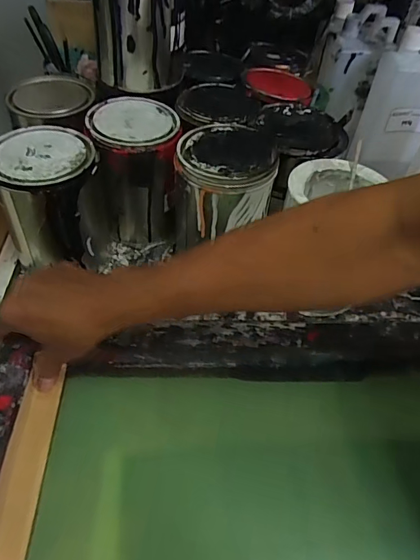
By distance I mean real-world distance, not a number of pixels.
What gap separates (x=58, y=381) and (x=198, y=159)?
0.832 feet

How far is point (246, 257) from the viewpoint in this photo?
31.2cm

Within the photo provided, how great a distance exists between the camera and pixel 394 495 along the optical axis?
373mm

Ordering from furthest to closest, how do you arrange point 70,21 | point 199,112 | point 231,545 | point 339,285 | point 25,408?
point 70,21 > point 199,112 > point 25,408 > point 231,545 > point 339,285

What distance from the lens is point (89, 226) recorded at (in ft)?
1.744

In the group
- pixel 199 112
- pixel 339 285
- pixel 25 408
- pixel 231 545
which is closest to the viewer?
pixel 339 285

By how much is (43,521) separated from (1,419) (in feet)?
0.280

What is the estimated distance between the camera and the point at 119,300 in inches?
13.60

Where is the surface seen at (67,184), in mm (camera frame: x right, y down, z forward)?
(-136, -92, 402)

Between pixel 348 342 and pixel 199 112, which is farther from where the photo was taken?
pixel 199 112

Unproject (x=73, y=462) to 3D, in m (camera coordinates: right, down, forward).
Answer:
(-0.116, 0.155, 0.373)

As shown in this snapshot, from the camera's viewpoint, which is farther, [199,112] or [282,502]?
[199,112]

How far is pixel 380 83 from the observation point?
1.771 ft

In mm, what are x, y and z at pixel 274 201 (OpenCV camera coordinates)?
(79, -96, 511)

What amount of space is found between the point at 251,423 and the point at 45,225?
0.922 feet

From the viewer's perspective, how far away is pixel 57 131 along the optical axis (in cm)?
45.0

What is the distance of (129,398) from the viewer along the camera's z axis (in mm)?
412

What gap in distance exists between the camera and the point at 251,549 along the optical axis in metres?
0.347

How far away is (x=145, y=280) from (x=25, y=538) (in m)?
0.215

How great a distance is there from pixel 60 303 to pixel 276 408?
0.223 meters

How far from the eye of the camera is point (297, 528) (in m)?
0.355

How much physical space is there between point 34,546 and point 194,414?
0.520ft

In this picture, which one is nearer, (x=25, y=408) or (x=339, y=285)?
(x=339, y=285)
